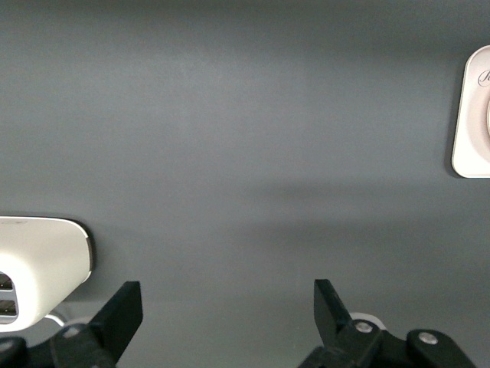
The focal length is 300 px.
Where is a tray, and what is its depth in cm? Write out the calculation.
Location: (475, 115)
Opposite edges: (470, 57), (470, 177)
Size in the image = 177 − 57 = 120 px
Actual size ≈ 20.7 cm
Distance = focal length × actual size / size in the image = 300 × 20.7 / 120 = 51.8 cm
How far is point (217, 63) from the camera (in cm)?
50.6
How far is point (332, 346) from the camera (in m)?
0.092
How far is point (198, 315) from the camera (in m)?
0.608
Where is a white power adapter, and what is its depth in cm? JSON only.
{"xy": [38, 257], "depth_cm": 44.5}
